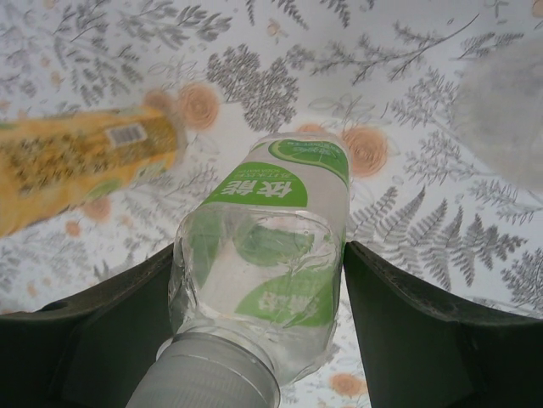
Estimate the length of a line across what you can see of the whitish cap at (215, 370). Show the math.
Physical size: about 3.2 cm
Opposite edges: (148, 370), (270, 370)
Size in pixels = 270 - 148 = 122 px
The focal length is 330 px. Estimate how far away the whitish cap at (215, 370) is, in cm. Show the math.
Depth = focal length * physical size / size in pixels = 330 * 3.2 / 122 = 8.7 cm
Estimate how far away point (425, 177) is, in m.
0.255
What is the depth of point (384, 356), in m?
0.093
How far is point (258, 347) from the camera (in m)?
0.096
